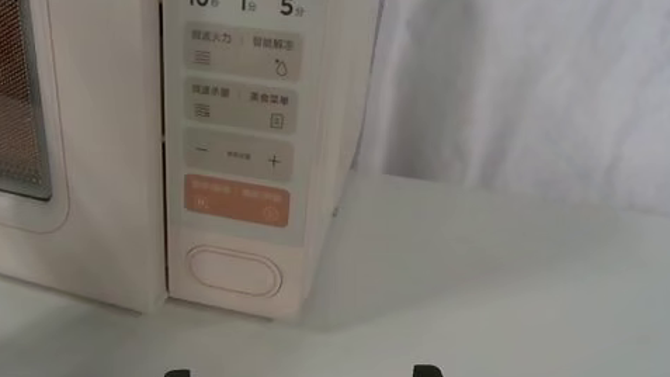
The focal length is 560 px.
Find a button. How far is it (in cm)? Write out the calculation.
Pixel: (236, 272)
Edge pixels: (187, 263), (281, 280)
Size in the image = sqrt((281 - 187)**2 + (280 - 263)**2) = 96 px
Physical size ~ 5.6 cm
Distance = focal length * physical size / size in the image = 560 * 5.6 / 96 = 32.7 cm
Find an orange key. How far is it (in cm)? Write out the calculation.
Pixel: (236, 201)
Edge pixels: (184, 190), (288, 209)
Size in the image = sqrt((288 - 184)**2 + (209 - 190)**2) = 106 px
Physical size ~ 5.8 cm
Distance = focal length * physical size / size in the image = 560 * 5.8 / 106 = 30.6 cm
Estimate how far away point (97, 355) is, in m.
0.31
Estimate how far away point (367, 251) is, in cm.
42.6
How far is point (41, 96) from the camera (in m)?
0.30
